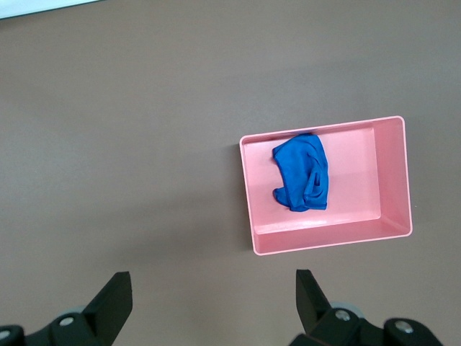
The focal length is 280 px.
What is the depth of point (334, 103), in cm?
62.8
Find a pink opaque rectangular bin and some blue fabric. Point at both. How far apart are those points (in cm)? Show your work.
Pink opaque rectangular bin: at (369, 209), depth ≈ 65.1 cm
Blue fabric: at (300, 158), depth ≈ 61.1 cm
Gap in the image plane ≈ 20.9 cm
Depth gap = 65.1 - 61.1 = 4.0 cm
Distance = sqrt(gap in the image plane^2 + depth gap^2) = sqrt(20.9^2 + 4.0^2) = 21.3 cm
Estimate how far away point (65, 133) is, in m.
0.639
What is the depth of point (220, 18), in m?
0.611
